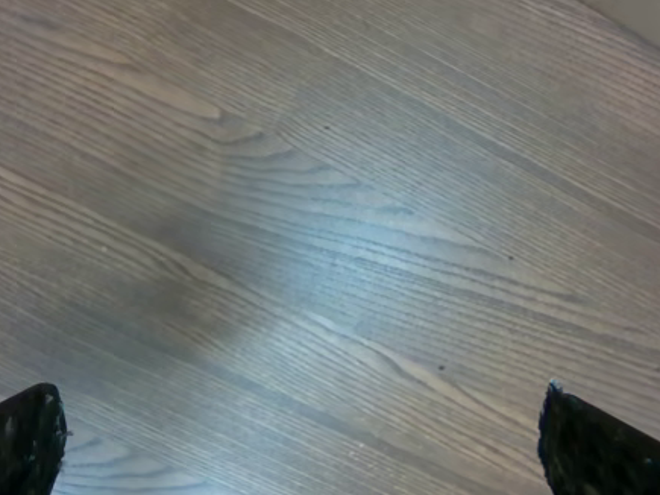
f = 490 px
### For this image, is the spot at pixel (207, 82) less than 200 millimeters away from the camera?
nope

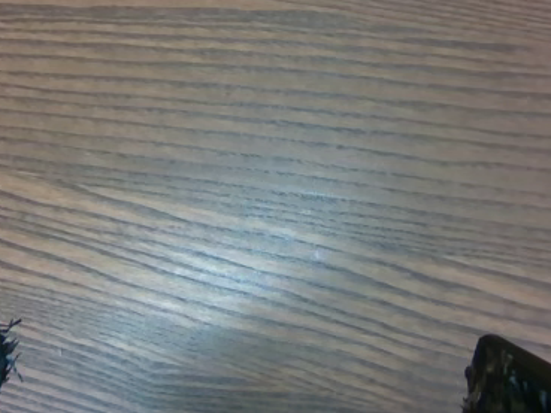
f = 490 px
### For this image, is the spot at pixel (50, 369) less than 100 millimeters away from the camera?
nope

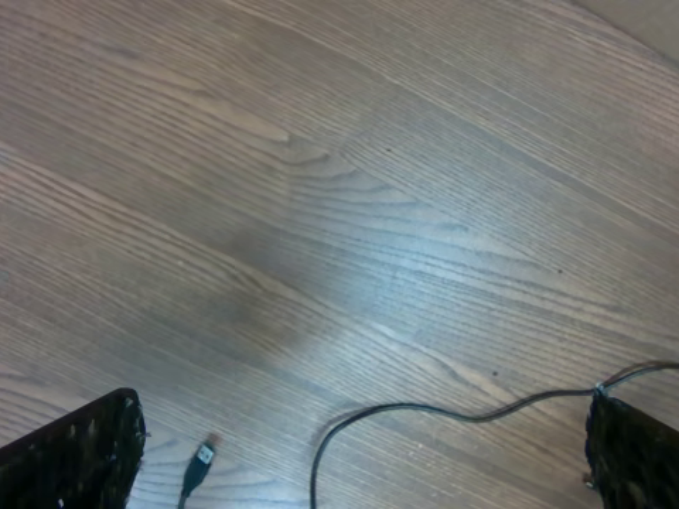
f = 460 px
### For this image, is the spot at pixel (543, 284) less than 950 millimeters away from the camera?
yep

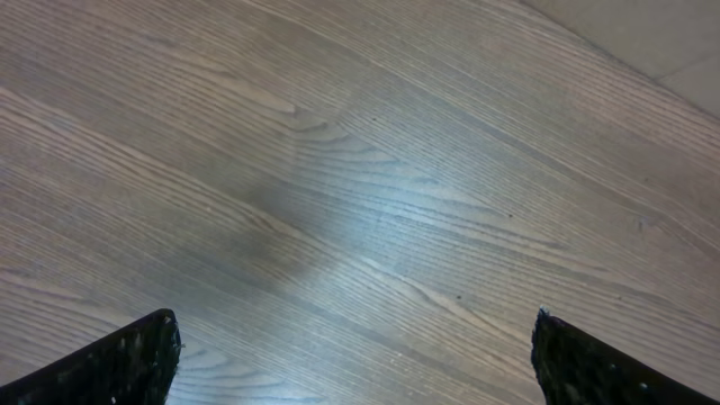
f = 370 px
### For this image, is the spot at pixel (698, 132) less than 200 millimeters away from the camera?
nope

